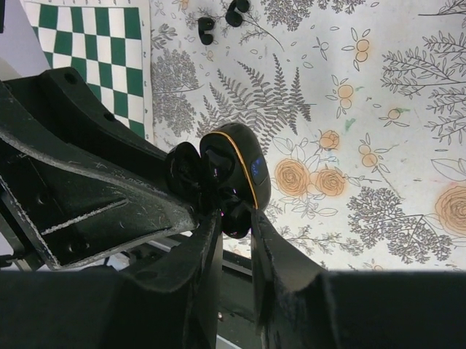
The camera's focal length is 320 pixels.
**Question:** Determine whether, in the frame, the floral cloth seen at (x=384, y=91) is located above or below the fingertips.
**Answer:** above

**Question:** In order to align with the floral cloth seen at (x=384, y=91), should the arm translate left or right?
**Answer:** right

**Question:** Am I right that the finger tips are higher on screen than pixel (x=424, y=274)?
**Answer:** yes

